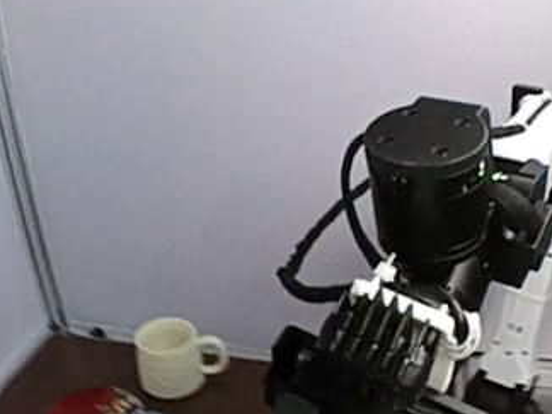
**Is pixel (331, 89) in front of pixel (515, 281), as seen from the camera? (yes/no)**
no

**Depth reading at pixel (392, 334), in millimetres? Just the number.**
160

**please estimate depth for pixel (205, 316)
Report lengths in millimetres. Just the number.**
951

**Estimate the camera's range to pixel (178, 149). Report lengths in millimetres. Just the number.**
853

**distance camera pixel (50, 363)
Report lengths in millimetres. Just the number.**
891

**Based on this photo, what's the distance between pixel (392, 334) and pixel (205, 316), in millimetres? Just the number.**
820

